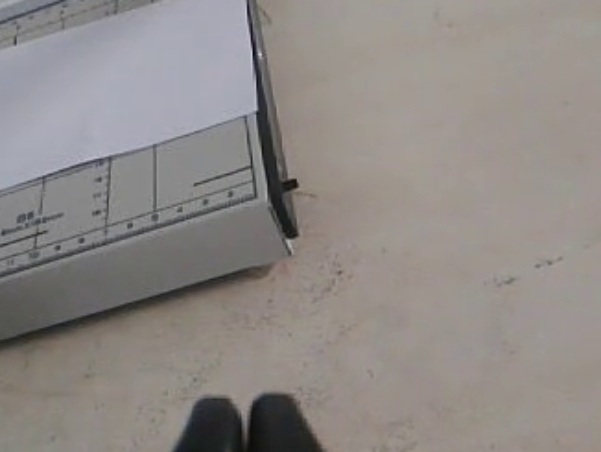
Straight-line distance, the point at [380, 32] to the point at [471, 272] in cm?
16.4 centimetres.

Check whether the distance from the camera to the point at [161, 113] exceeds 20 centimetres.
Yes.

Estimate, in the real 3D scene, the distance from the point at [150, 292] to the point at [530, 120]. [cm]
16.8 centimetres.

